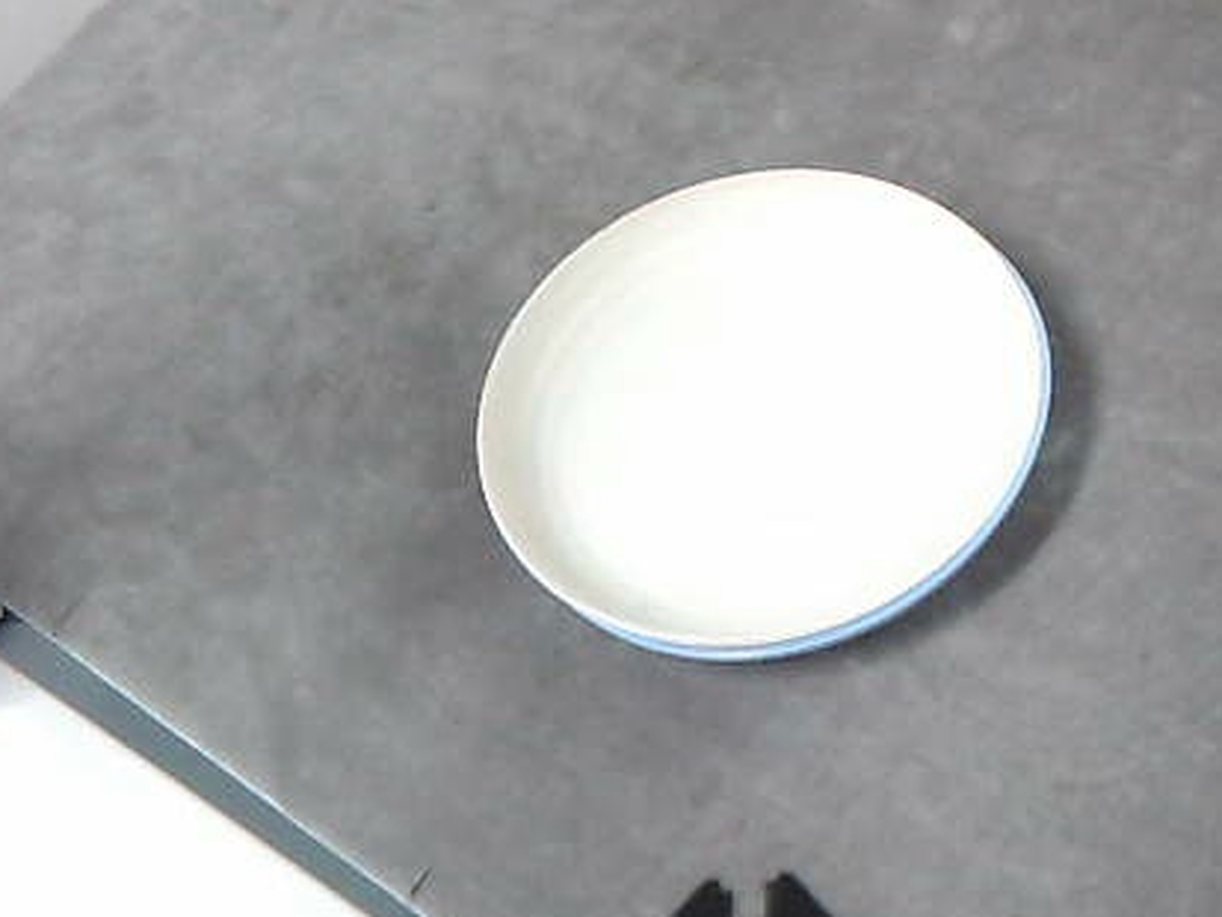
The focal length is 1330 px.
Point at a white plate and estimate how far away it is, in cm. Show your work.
Location: (761, 415)
Edge pixels: (568, 605), (957, 216)
Span in pixels = sqrt((957 - 568)^2 + (605 - 216)^2) = 550 px
Real span: about 19.8 cm
Depth = focal length * real span / span in pixels = 1330 * 19.8 / 550 = 47.9 cm
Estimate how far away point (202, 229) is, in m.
0.651
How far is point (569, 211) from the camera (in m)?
0.589
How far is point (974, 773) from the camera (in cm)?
41.5
